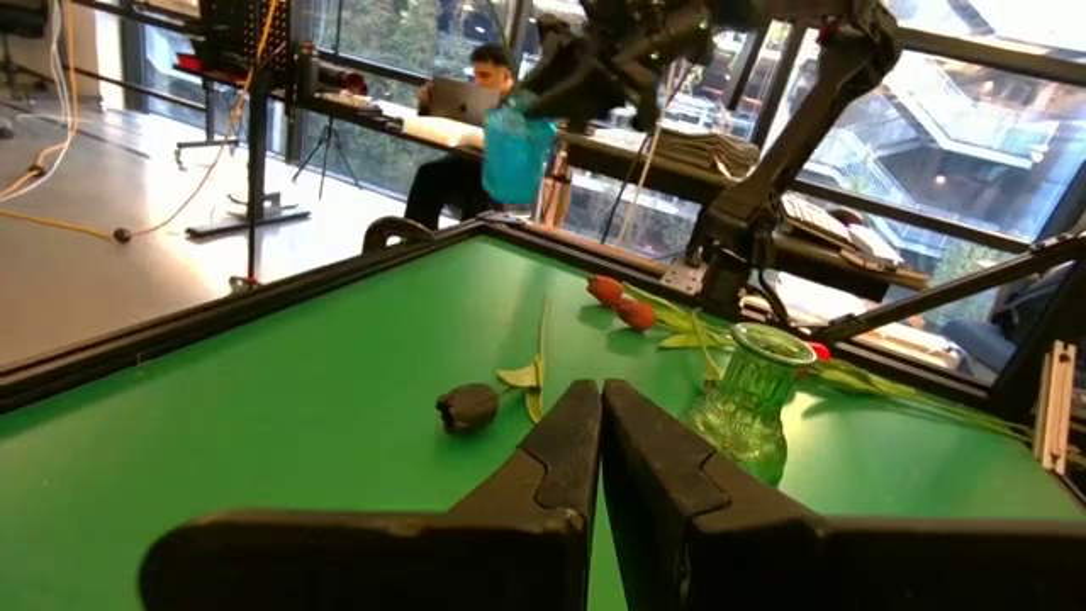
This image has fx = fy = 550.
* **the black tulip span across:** 43 mm.
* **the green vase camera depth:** 341 mm.
